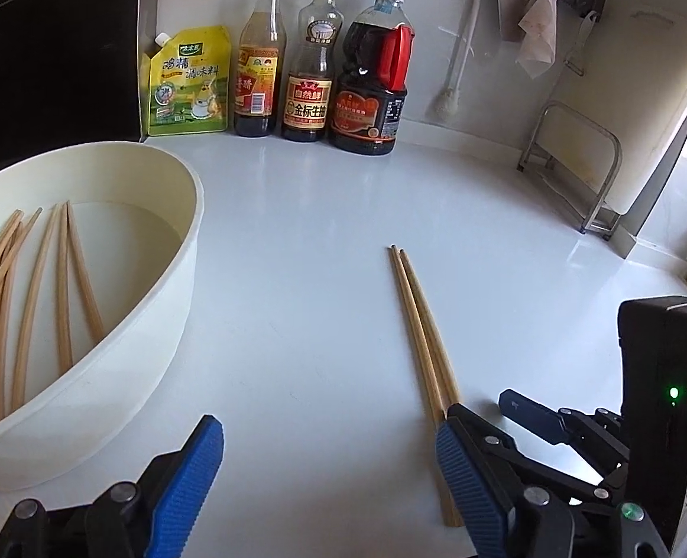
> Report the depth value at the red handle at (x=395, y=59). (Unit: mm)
411 millimetres
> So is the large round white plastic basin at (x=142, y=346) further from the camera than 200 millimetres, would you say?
No
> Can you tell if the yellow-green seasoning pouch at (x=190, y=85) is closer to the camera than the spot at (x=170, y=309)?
No
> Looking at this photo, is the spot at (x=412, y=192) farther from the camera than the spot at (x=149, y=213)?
Yes
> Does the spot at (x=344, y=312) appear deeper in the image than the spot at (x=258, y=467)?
Yes
